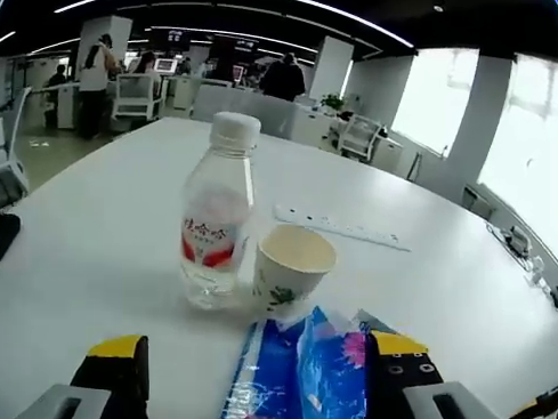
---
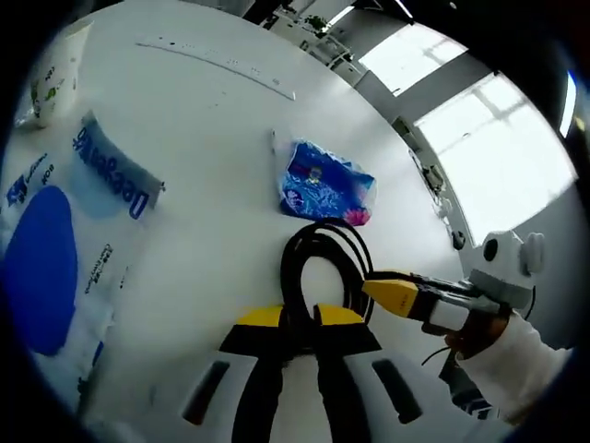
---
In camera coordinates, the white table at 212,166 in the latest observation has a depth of 138 millimeters.
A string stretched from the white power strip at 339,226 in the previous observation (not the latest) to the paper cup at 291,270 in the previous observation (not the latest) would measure 271 millimeters.
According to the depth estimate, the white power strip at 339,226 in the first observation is 433 millimeters from the camera.
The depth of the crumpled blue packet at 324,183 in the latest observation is 210 millimeters.
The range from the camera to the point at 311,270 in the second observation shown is 162 millimeters.
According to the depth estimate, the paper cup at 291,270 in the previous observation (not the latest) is 182 millimeters from the camera.
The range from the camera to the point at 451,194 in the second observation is 1649 millimeters.
